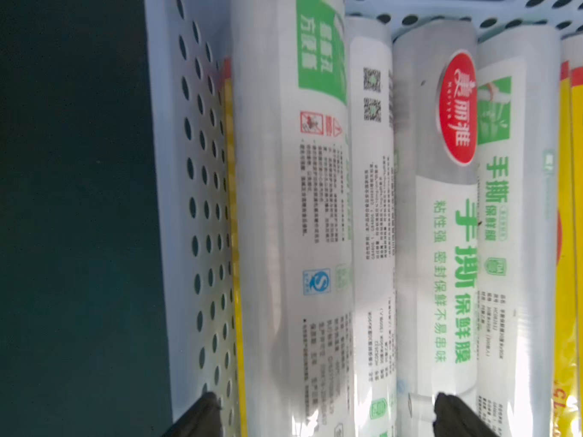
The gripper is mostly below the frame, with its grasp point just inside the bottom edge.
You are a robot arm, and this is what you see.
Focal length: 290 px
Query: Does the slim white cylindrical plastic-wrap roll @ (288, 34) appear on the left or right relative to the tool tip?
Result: Left
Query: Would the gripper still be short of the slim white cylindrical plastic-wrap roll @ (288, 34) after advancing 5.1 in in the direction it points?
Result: No
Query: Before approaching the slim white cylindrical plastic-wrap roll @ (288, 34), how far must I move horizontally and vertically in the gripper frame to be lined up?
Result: 0.6 in left / 4.1 in up
